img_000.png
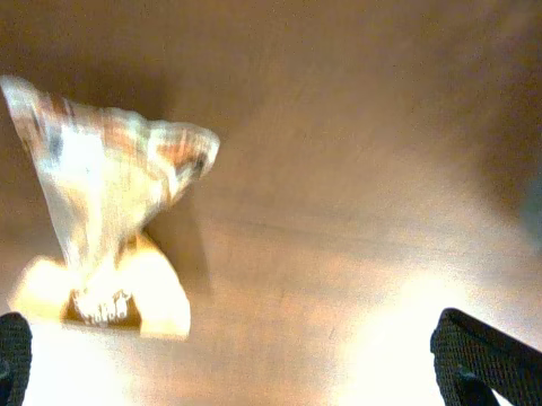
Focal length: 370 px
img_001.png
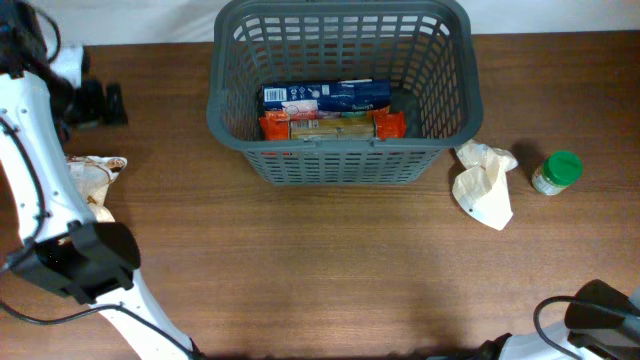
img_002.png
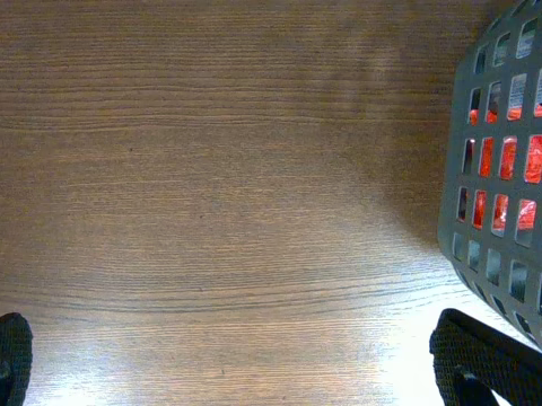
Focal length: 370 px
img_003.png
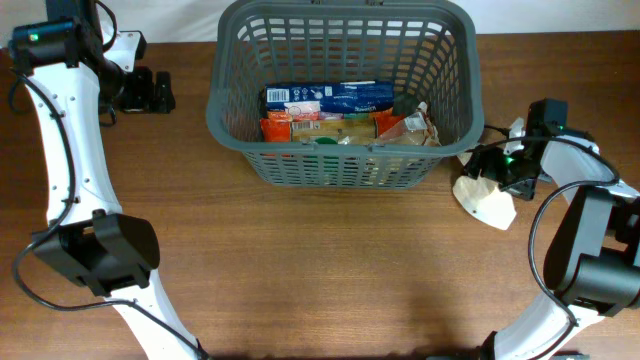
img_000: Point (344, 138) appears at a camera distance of 0.322 m.
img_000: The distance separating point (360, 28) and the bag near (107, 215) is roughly 0.249 m.
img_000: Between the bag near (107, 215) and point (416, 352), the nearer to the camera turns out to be the bag near (107, 215).
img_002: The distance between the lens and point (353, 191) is 0.325 m.
